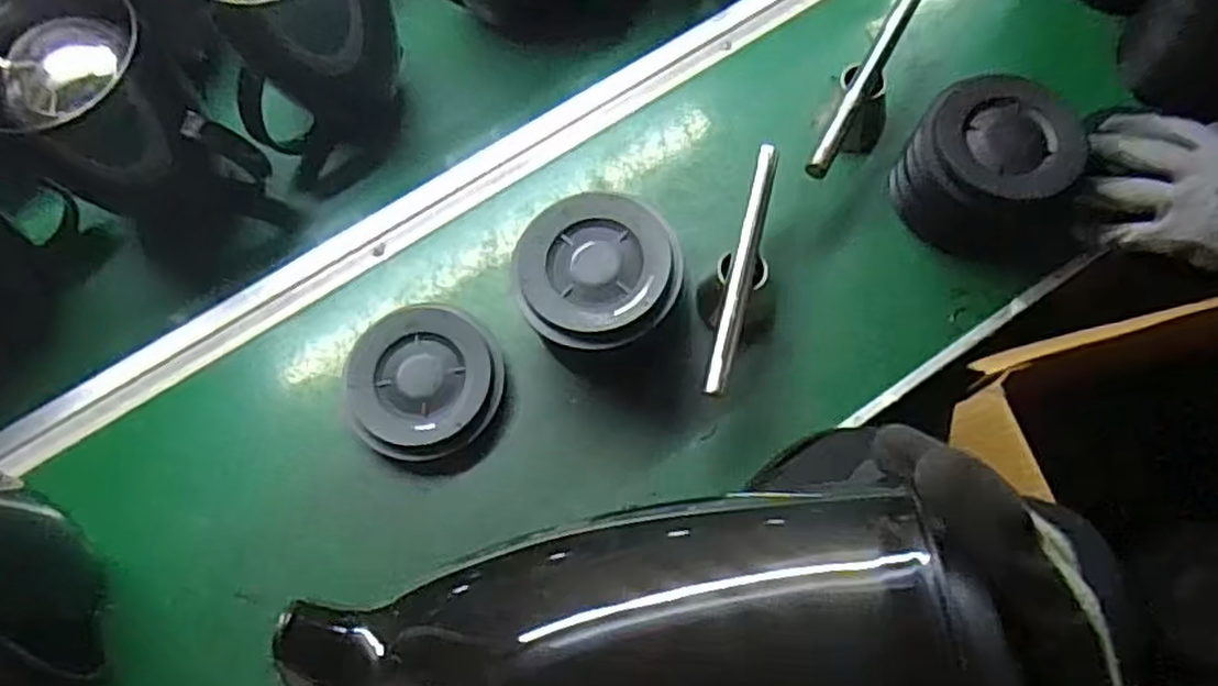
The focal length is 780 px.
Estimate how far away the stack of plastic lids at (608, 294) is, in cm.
58.7
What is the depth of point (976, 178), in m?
0.562
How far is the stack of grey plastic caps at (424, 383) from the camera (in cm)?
60.0
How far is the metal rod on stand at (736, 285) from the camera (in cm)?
59.7
